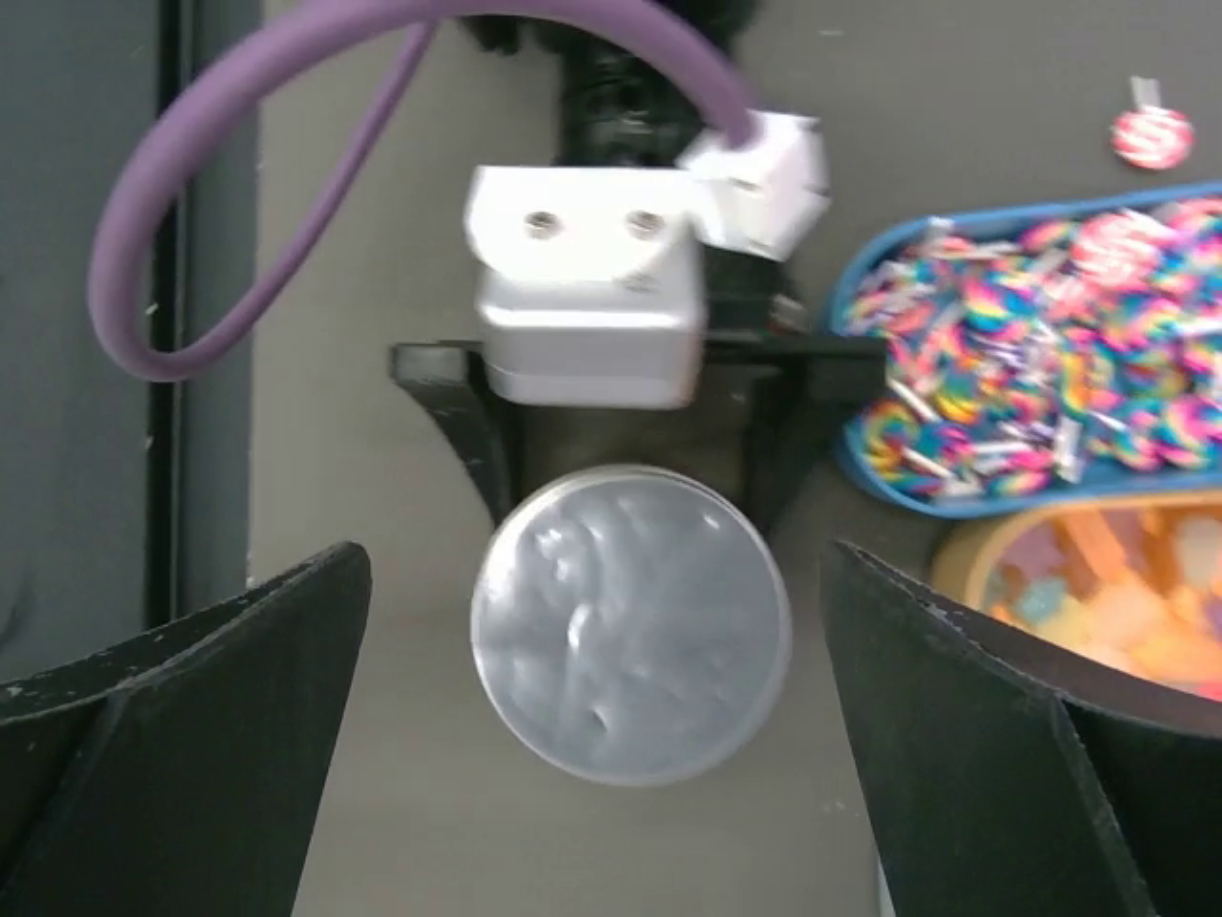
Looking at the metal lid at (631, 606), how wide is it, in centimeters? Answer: 8.3
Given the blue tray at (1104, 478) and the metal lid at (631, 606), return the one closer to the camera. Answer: metal lid
